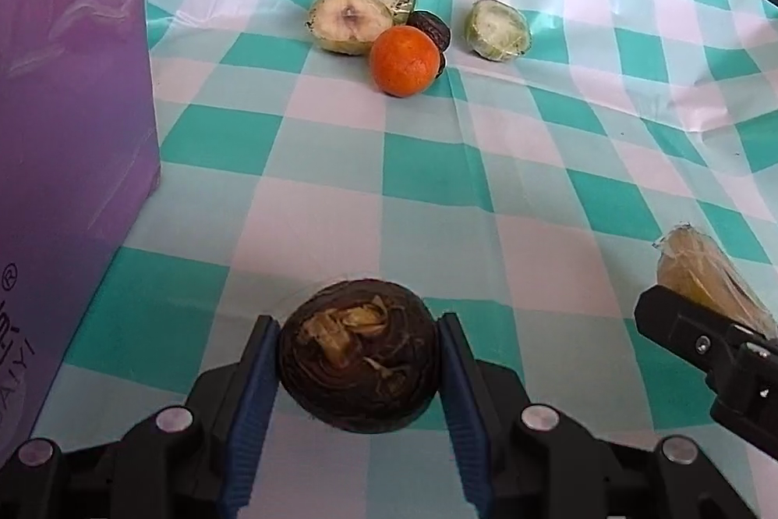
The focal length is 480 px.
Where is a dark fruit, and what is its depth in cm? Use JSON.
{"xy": [359, 350], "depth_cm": 10.5}
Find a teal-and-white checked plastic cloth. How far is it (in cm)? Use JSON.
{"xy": [515, 192], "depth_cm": 24.8}
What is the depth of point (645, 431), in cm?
14.8
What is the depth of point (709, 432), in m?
0.147
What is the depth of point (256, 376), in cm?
9.6
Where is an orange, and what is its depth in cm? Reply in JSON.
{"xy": [402, 55], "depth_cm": 27.9}
